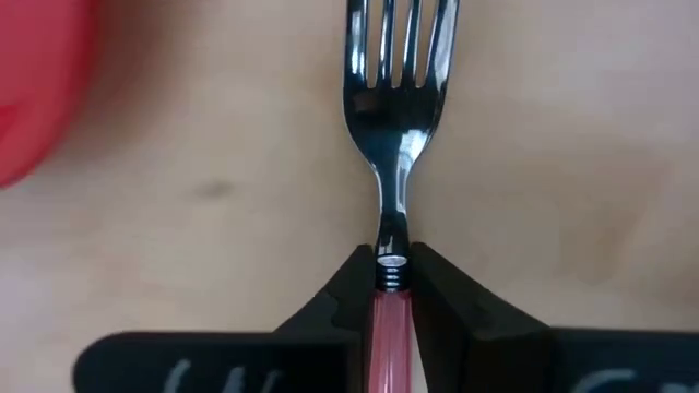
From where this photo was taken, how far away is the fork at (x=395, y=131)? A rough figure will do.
Measured from the camera, the fork at (x=395, y=131) is 9 cm away.
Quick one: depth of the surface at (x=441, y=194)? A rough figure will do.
Relative to the camera, the surface at (x=441, y=194) sits at a depth of 10 cm.
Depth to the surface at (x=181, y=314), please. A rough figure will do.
The distance from the camera to the surface at (x=181, y=314) is 13 cm.
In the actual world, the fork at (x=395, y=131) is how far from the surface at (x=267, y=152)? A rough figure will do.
The fork at (x=395, y=131) and the surface at (x=267, y=152) are 4 cm apart.
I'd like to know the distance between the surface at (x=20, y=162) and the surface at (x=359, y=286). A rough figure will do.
The segment joining the surface at (x=20, y=162) and the surface at (x=359, y=286) has a length of 9 cm.
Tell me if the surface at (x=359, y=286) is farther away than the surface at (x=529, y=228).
No
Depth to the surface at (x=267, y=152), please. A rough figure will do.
The depth at the surface at (x=267, y=152) is 11 cm.
